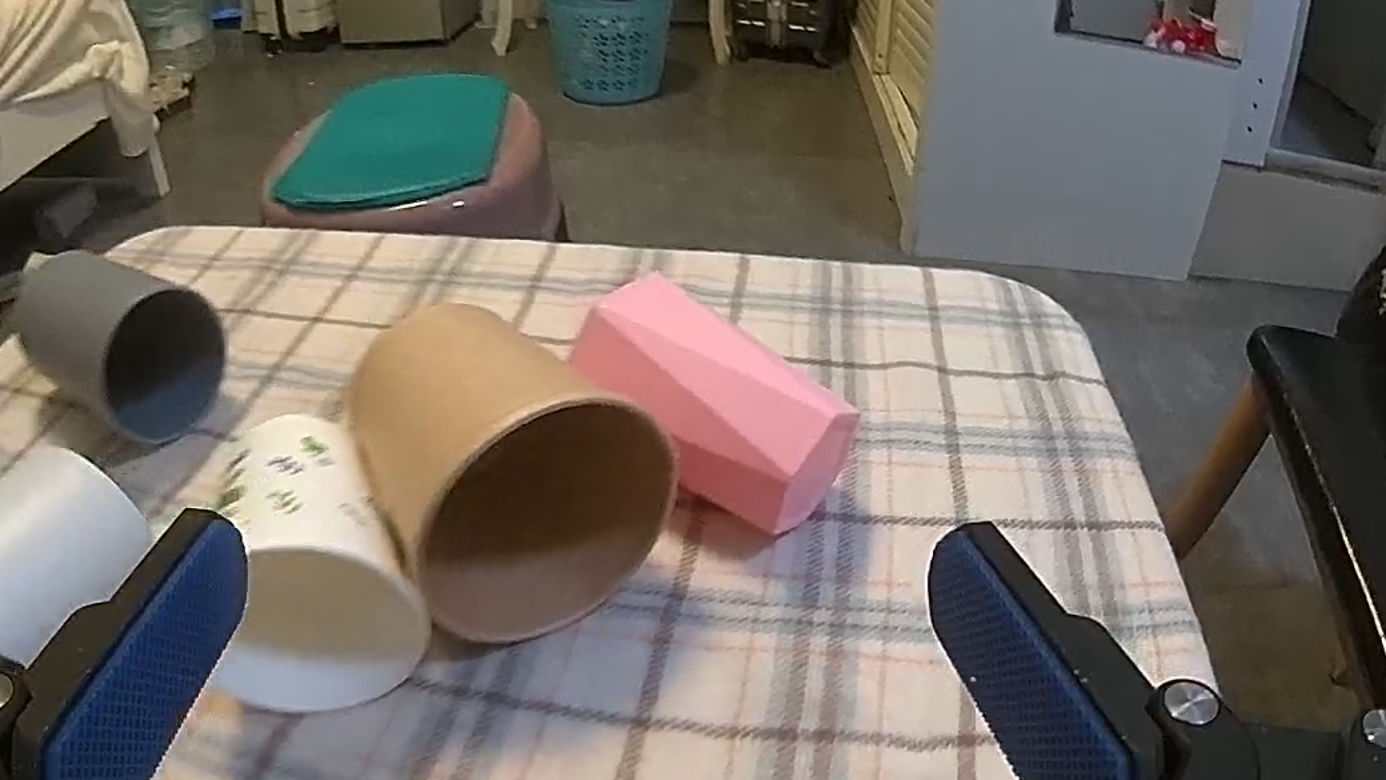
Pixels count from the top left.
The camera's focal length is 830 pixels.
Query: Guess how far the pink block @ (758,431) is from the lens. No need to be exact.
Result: 26 centimeters
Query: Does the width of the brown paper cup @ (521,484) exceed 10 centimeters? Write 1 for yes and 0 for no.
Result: 0
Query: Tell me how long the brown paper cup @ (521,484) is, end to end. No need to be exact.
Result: 11 centimeters
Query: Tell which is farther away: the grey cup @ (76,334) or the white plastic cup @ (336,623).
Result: the grey cup
